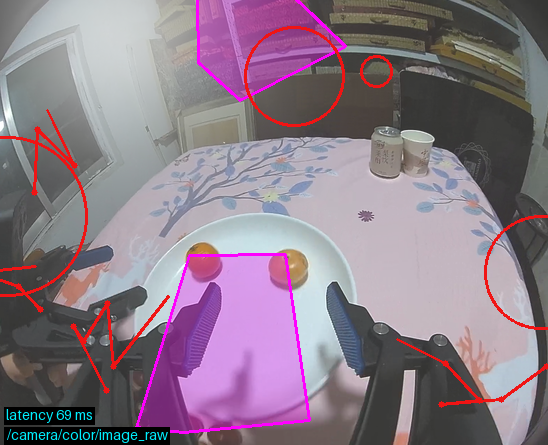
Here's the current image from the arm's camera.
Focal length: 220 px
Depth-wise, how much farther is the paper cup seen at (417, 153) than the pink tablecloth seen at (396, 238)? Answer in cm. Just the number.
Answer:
6.1
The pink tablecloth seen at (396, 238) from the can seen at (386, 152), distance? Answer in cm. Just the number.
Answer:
17.6
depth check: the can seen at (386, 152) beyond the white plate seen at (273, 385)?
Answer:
yep
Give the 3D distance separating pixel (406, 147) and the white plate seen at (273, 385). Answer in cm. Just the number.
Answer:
43.4
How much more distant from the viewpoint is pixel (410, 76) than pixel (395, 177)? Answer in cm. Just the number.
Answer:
34.9
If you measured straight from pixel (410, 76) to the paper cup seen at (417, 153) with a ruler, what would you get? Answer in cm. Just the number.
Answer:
82.6
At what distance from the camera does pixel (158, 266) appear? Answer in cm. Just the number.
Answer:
26.5
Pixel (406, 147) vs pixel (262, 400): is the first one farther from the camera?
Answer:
yep
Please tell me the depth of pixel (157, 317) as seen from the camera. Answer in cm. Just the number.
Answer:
22.4
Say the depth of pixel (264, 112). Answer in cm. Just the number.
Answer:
123.6
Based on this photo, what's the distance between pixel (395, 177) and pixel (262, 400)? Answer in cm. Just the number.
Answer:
42.8
